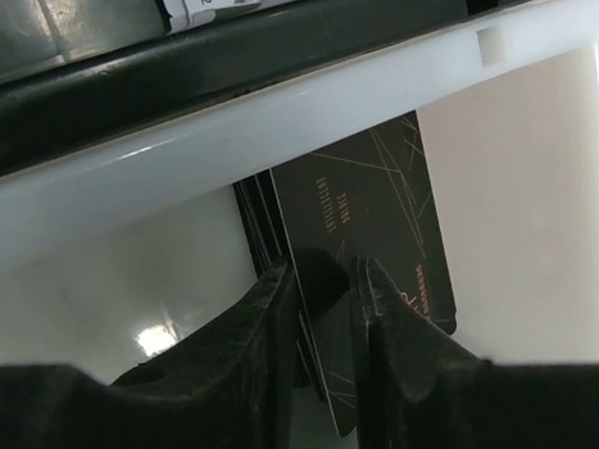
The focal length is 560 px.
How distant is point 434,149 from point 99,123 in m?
0.110

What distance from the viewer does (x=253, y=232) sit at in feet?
0.531

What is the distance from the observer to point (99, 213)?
2.93 inches

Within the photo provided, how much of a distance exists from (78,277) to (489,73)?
114 millimetres

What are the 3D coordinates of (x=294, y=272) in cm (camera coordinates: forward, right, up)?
(13.4, -0.1, -1.1)

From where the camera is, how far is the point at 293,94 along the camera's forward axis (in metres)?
0.080

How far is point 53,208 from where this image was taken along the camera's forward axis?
0.072m

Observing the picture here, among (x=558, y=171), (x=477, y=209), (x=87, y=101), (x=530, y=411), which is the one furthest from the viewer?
(x=477, y=209)

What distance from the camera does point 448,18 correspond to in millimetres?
89

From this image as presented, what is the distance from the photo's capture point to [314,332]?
158 millimetres

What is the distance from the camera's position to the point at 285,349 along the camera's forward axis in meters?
0.110

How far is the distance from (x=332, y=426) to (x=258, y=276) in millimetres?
51

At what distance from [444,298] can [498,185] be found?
55 mm

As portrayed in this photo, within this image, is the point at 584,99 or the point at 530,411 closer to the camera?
the point at 530,411

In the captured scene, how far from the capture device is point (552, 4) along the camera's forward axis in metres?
0.096

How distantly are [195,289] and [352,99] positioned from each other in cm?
9.6

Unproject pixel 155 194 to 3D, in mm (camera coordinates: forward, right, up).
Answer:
(76, -19, 4)

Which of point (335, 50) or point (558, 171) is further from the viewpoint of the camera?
point (558, 171)

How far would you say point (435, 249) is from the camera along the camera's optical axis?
17.7 centimetres

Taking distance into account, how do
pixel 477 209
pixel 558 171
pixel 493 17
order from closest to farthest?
pixel 493 17 < pixel 558 171 < pixel 477 209

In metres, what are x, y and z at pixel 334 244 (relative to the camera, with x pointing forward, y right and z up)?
(0.154, 0.010, -0.005)
